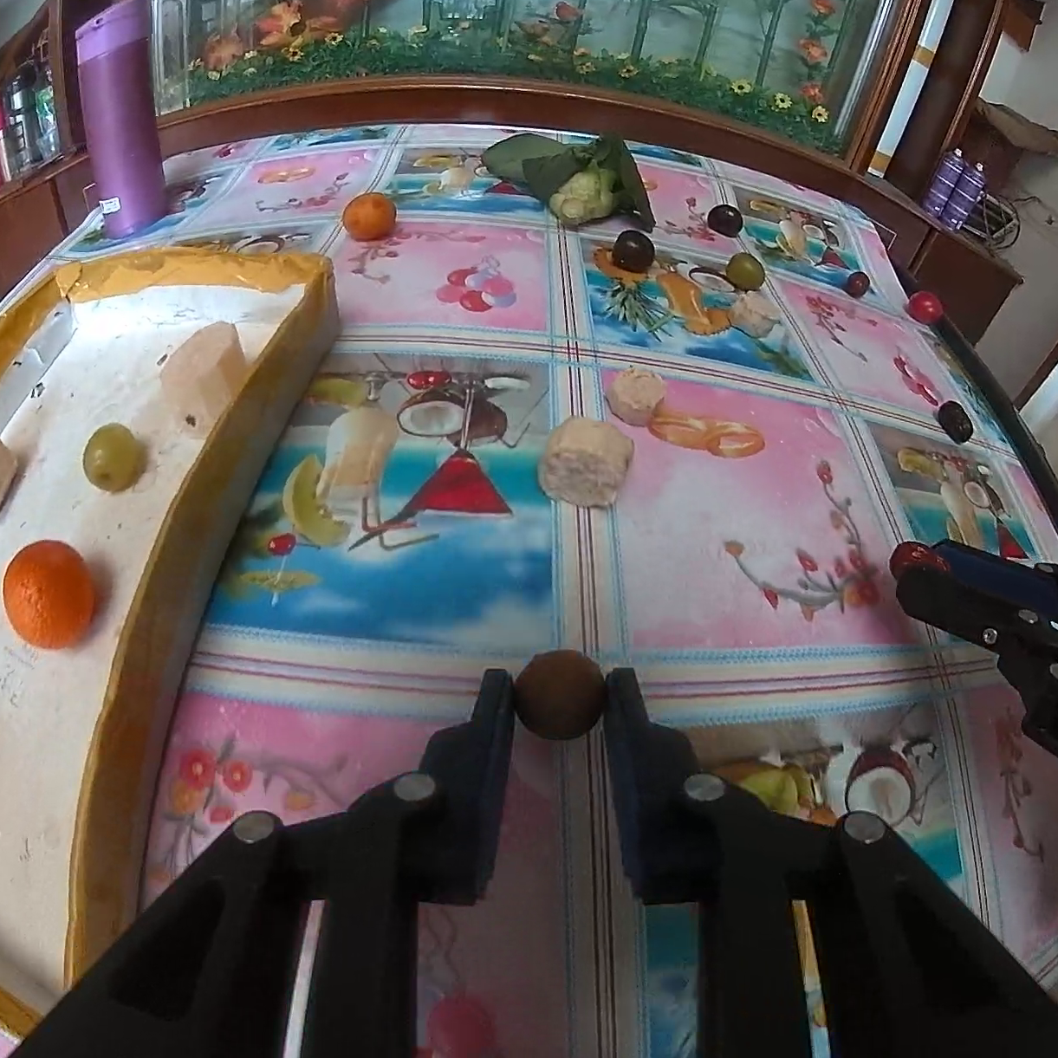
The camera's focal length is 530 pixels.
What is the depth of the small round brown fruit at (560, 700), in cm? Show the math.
Physical size ≈ 2.1 cm
Edges: (560, 649), (560, 741)
Size in the image = 741 - 649 = 92 px
Distance = focal length × physical size / size in the image = 530 × 2.1 / 92 = 12.1 cm
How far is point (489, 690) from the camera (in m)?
0.109
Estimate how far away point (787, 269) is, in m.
0.342
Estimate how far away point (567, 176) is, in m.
0.288
